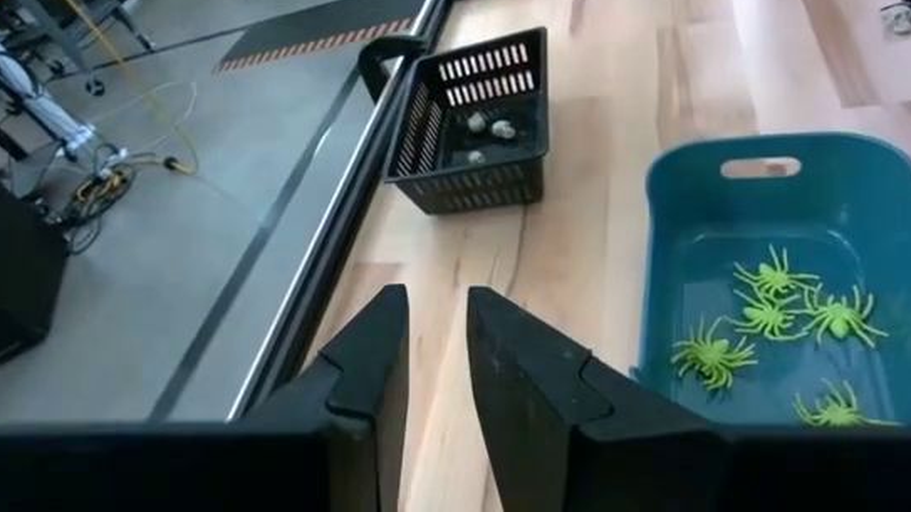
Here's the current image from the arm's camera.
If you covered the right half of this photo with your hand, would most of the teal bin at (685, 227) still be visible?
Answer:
No.
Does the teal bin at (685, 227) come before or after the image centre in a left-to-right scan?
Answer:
After.
